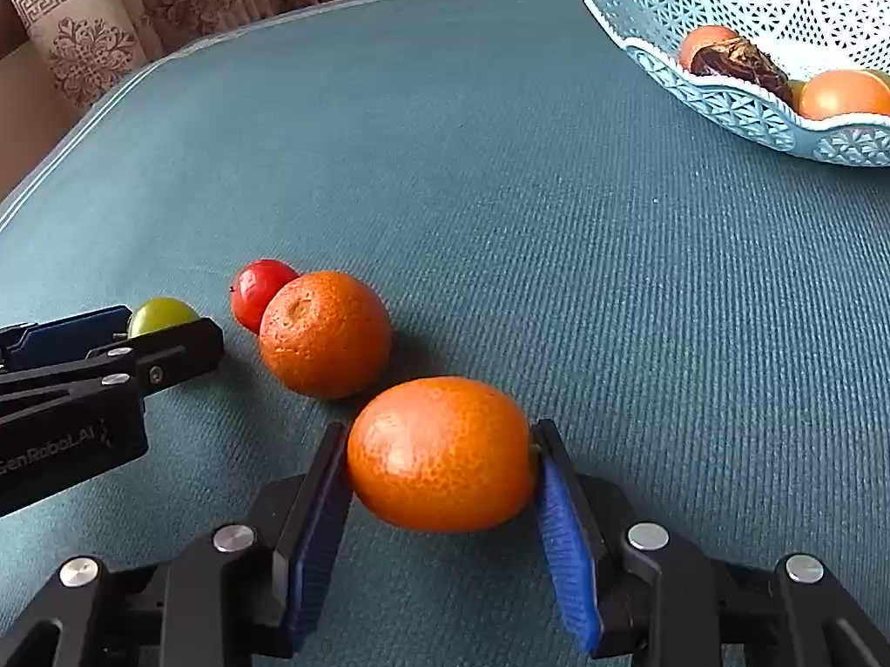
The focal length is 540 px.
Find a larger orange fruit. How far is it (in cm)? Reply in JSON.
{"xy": [438, 448], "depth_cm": 9.8}
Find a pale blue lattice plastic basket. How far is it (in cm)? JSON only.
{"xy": [820, 4], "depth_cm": 22.0}
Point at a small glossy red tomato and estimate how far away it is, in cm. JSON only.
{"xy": [259, 279], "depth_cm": 17.4}
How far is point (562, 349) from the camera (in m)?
0.155
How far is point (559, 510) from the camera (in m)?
0.088
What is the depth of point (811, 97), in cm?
14.7
